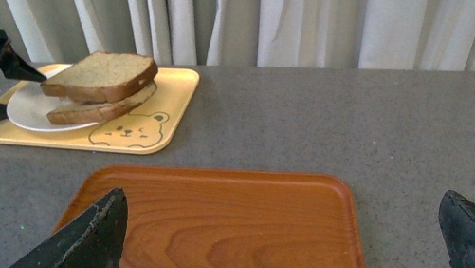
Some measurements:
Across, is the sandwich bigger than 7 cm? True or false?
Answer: true
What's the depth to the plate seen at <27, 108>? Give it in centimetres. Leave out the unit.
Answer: 56.4
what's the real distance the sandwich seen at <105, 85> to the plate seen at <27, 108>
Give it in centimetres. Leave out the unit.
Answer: 15.5
